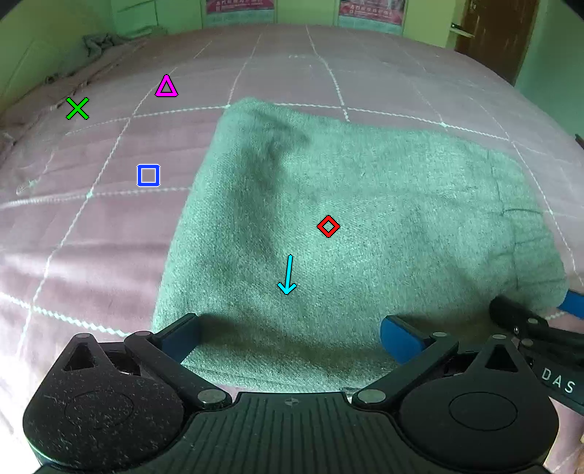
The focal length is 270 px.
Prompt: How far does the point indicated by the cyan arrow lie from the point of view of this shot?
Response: 17.1 cm

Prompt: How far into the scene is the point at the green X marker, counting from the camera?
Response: 39.4 cm

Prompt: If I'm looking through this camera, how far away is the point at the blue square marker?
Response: 26.6 cm

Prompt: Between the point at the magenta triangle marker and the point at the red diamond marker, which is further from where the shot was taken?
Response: The point at the magenta triangle marker

